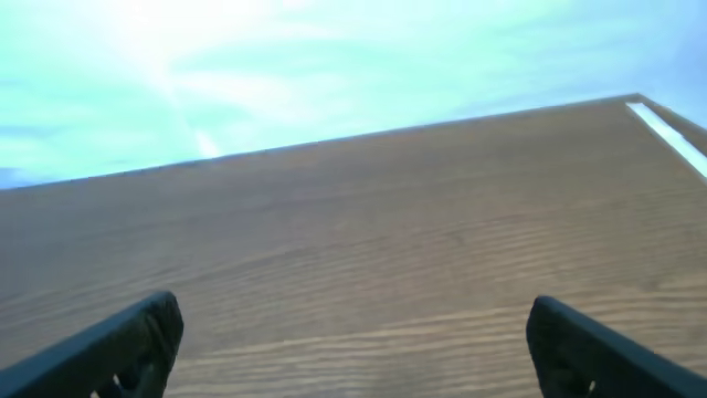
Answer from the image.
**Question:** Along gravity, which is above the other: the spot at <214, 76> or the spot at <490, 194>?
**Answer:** spot at <214, 76>

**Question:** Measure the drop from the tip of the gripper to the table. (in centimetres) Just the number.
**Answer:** 23.2

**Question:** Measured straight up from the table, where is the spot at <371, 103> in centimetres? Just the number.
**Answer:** 5.7

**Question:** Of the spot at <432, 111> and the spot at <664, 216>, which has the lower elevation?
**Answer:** spot at <664, 216>

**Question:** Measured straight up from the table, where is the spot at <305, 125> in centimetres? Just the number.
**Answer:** 3.6

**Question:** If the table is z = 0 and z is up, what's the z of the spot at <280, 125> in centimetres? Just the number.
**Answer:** 4.3

